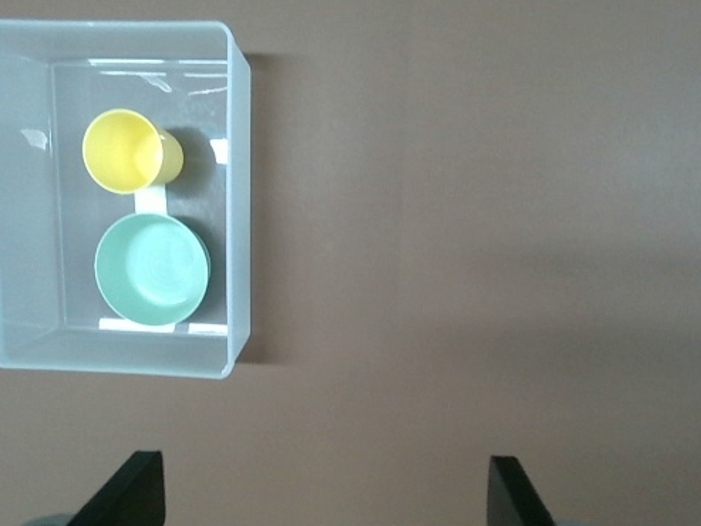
How far from the camera would you say pixel (192, 506) is? Measure in inches.
Answer: approximately 25.3 in
Camera-to-pixel (368, 245) range? Measure in inches.
Answer: approximately 23.3 in
depth from camera for pixel (151, 442)
Measure in inches.
Answer: approximately 25.1 in
Range to the bowl at (154, 270)? Measure in inches.
Answer: approximately 24.2 in
Tell me the distance from the viewpoint to pixel (532, 49). Measure in inches.
Answer: approximately 21.9 in
Work out how far pixel (87, 36) is from the camera's viewpoint. Measure in inches.
Answer: approximately 20.2 in
What depth does the camera see pixel (403, 367) at? Measure in inches.
Answer: approximately 23.8 in
Need depth of pixel (562, 331) from the camera. Measure in inches.
Answer: approximately 23.1 in
